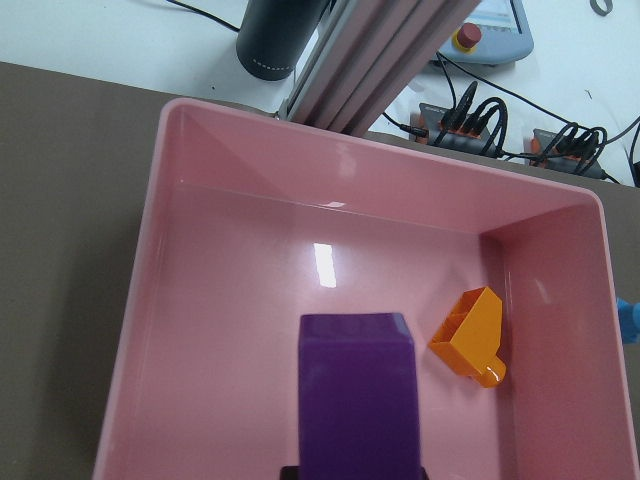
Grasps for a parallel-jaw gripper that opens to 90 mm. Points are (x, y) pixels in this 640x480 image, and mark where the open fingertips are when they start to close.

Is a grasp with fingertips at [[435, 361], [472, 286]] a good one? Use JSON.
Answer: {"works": true}

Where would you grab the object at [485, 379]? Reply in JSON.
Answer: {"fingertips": [[462, 387], [471, 284]]}

